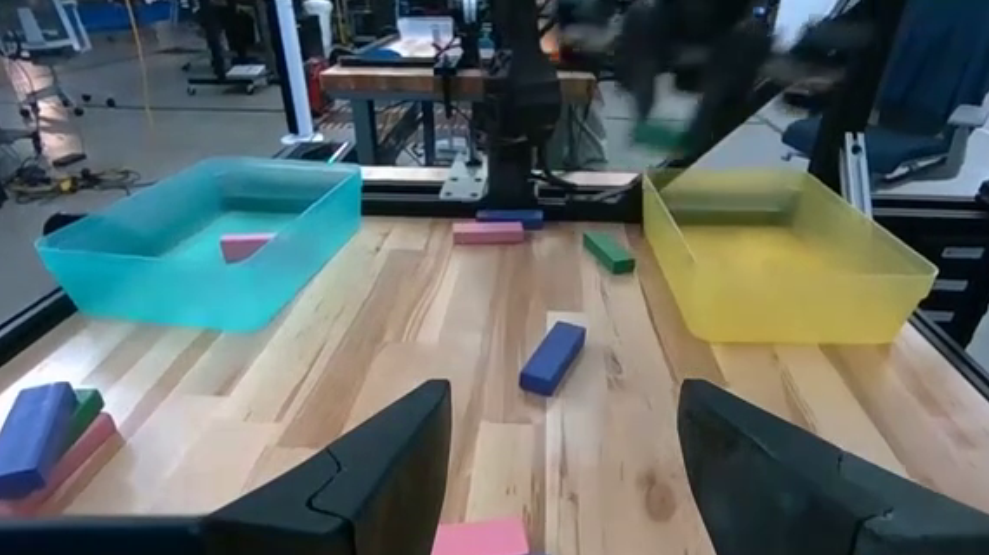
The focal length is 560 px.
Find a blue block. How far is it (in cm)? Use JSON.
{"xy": [21, 460], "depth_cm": 28.1}
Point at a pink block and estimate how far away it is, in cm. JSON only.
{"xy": [103, 427], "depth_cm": 34.9}
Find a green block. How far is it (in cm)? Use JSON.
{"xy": [599, 243], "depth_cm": 58.3}
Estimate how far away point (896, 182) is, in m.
2.23
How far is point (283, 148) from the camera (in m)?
3.44
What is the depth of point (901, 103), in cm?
228.2
